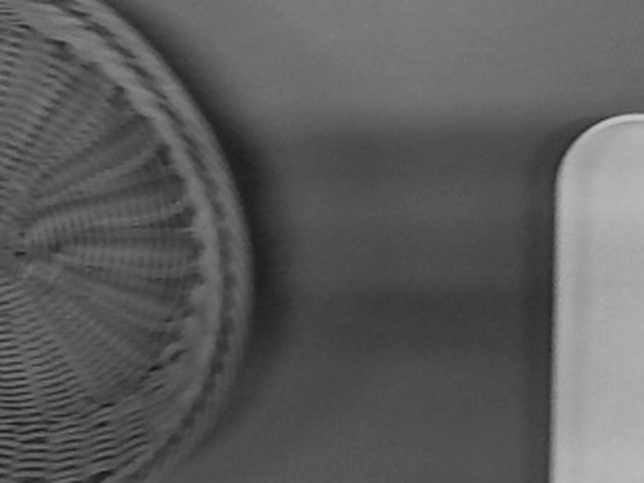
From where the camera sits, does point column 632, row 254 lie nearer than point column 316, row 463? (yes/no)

Yes.

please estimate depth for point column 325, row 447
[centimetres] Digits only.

44.5

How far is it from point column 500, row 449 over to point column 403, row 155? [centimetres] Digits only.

17.6

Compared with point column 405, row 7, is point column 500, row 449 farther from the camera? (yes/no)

Yes.

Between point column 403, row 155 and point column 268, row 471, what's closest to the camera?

point column 403, row 155

